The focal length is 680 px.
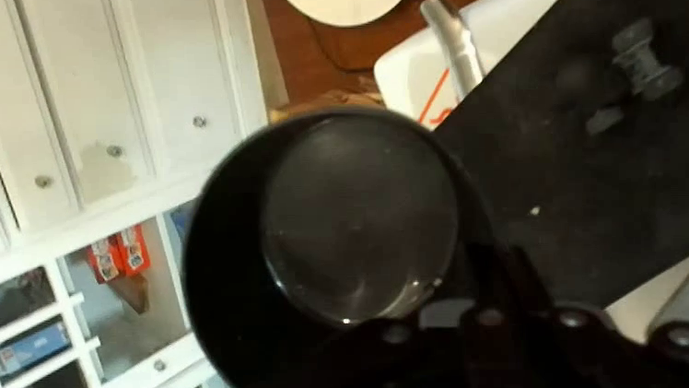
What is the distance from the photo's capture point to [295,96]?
709mm

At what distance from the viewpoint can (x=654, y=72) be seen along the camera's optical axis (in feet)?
0.719

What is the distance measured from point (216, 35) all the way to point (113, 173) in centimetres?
46.4

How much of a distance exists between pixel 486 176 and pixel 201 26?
1.649 meters

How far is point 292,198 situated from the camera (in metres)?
0.192

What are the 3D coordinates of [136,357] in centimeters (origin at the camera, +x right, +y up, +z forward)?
(-60.5, -47.7, 198.0)

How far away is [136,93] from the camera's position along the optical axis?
1.716 metres

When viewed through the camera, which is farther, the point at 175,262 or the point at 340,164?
the point at 175,262

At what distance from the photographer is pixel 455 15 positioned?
0.967ft

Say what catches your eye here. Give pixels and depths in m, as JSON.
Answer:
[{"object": "pot", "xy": [361, 216], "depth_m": 0.190}]

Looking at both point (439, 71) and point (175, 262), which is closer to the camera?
point (439, 71)

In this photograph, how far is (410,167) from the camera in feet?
0.607

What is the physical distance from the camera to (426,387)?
121mm

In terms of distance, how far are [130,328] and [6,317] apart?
0.388 m

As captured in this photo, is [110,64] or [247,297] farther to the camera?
[110,64]

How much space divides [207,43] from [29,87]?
0.485 metres

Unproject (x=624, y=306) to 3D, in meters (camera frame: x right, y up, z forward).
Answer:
(0.122, -0.049, 0.290)

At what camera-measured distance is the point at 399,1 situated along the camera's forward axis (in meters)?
0.546
